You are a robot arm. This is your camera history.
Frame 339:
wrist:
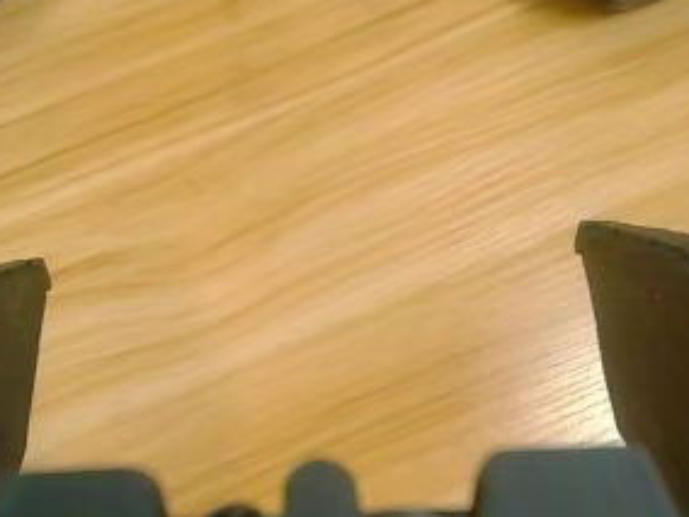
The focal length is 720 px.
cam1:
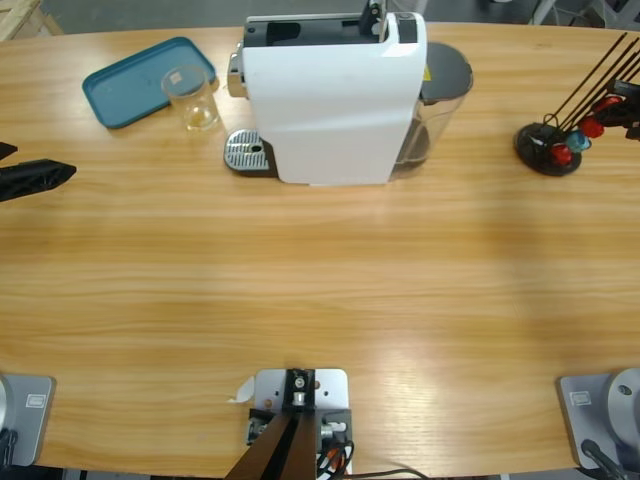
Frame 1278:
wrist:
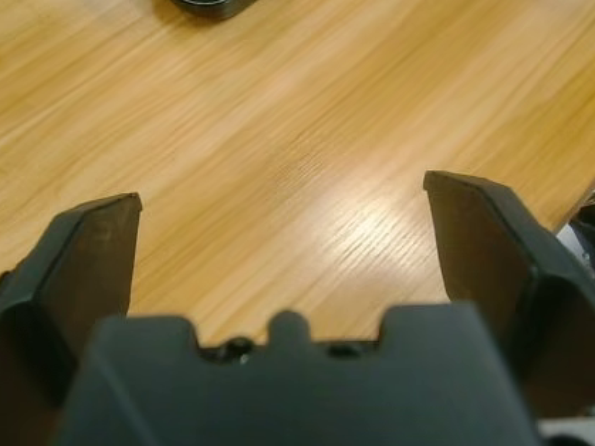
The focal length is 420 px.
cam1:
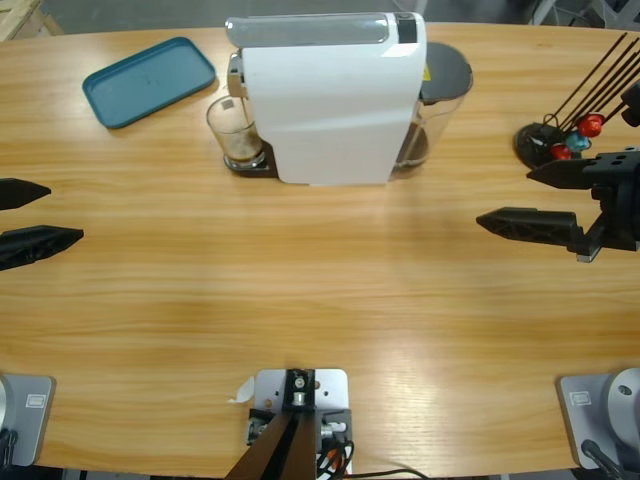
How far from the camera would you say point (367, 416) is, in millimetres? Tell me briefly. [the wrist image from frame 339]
Approximately 272 mm.

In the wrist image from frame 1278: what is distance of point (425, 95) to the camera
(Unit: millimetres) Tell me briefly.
It's roughly 339 mm from the lens.

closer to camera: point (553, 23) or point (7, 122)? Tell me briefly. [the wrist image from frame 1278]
That's point (7, 122).

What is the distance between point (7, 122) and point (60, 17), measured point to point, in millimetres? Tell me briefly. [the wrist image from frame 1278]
My estimate is 88 mm.

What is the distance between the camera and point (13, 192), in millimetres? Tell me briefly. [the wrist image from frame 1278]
265 mm or so.

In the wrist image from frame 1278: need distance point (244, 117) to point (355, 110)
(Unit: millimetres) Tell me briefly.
They're about 85 mm apart.

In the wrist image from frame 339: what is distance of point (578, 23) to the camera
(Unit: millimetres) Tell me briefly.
Its depth is about 313 mm.

